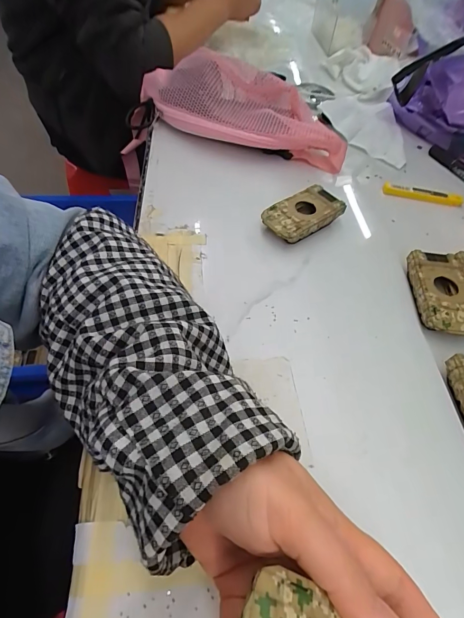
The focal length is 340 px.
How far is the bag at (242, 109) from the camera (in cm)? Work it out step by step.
Endpoints: (144, 77), (346, 144)
Physical size ≈ 29.9 cm
Size in the image = √((346 − 144)² + (144 − 77)²) = 213 px
Depth = focal length × physical size ÷ size in the image = 340 × 29.9 ÷ 213 = 47.7 cm
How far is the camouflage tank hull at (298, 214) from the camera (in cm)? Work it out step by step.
Endpoints: (270, 230), (336, 197)
Physical size ≈ 8.5 cm
Size in the image = √((336 − 270)² + (230 − 197)²) = 74 px
Depth = focal length × physical size ÷ size in the image = 340 × 8.5 ÷ 74 = 39.1 cm
